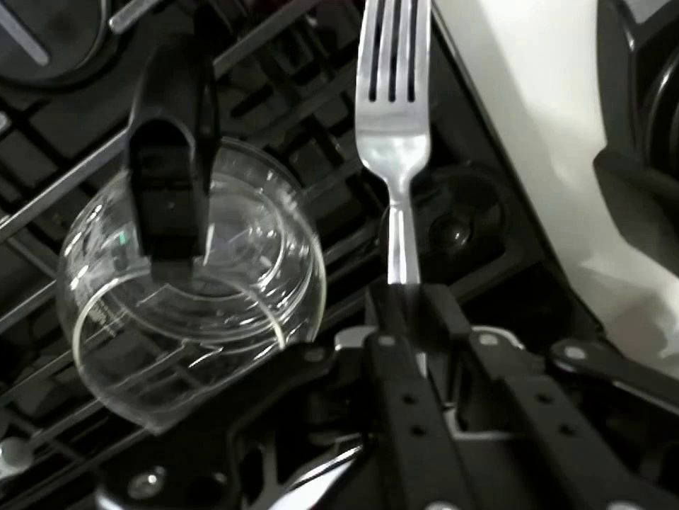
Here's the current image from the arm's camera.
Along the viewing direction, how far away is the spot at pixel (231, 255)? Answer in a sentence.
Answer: The spot at pixel (231, 255) sits about 28.2 cm away.
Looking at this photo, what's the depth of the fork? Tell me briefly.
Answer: About 18.4 cm.
